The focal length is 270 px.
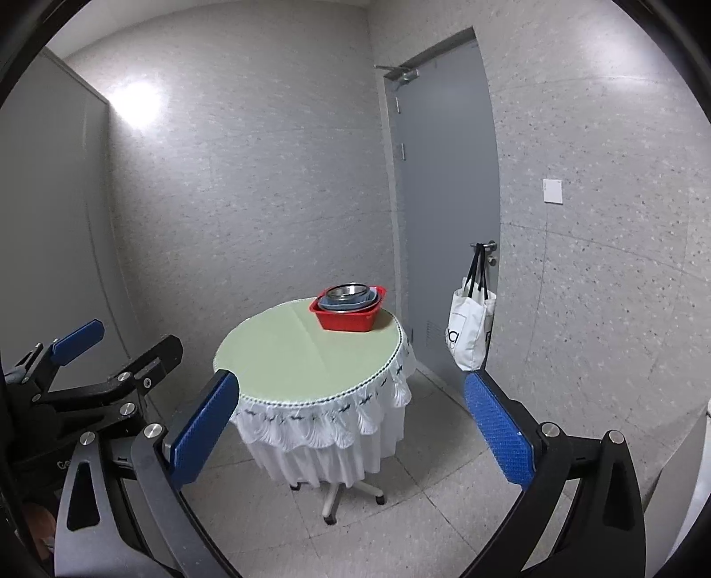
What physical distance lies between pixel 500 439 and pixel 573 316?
1.052 meters

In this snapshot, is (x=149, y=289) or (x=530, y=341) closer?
(x=530, y=341)

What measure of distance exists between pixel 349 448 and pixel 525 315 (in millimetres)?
908

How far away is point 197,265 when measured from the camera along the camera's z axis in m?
1.463

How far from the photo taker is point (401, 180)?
174.5cm

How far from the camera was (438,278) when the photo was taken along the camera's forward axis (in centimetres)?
166.2

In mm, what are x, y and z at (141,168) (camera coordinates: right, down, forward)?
(-1229, -746, 1128)

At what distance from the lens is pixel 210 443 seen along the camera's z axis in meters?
0.086

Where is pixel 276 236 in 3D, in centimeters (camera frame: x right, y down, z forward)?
(-46.0, -36.5, 161.4)

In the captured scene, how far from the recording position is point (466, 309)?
1233 millimetres

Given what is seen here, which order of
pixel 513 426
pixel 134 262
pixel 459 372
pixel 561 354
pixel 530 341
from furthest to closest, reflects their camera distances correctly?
pixel 459 372
pixel 134 262
pixel 530 341
pixel 561 354
pixel 513 426

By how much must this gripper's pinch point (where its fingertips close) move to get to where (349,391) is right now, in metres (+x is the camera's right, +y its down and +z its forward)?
(-0.005, 0.179, 0.464)

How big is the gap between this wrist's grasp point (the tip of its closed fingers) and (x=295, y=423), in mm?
532

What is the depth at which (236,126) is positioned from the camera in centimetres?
128.8

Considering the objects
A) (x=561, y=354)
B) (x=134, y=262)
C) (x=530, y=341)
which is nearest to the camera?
(x=561, y=354)

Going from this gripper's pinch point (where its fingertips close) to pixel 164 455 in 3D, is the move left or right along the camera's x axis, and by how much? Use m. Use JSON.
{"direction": "left", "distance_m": 0.063}

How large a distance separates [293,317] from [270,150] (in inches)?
42.15

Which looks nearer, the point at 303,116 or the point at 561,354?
the point at 561,354

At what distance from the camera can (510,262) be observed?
1.040m

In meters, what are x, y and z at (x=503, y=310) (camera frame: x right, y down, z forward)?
(0.714, 0.069, 1.141)

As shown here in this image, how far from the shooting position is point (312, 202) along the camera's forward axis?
163.5 cm

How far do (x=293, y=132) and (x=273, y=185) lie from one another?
35.8cm

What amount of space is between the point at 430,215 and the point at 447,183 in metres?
0.258

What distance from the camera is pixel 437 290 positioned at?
1.699m

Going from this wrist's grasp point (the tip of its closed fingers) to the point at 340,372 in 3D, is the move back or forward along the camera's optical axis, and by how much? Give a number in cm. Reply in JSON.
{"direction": "forward", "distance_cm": 53.4}

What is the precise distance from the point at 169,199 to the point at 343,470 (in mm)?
1597

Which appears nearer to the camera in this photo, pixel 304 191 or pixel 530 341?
pixel 530 341
